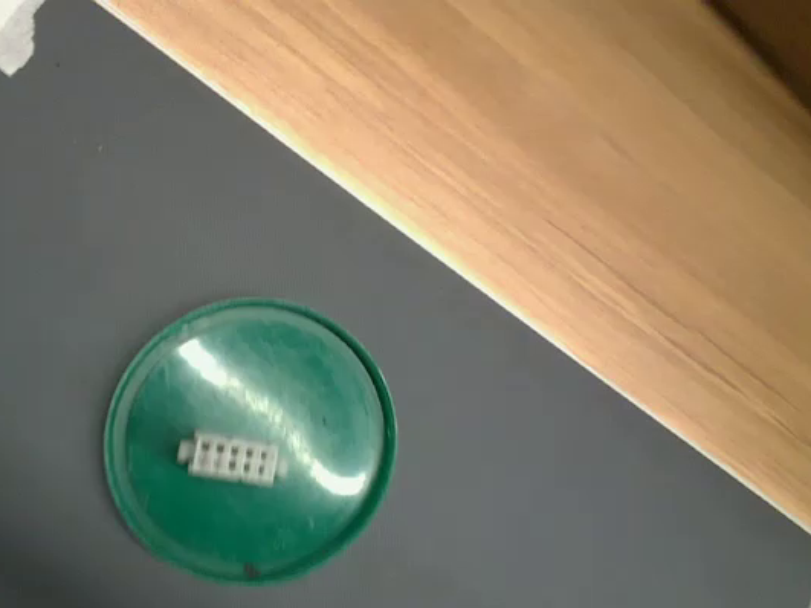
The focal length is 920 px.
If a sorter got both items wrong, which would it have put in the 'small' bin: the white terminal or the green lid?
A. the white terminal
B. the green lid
B
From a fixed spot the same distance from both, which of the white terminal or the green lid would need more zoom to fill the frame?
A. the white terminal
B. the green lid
A
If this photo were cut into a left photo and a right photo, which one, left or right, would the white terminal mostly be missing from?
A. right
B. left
A
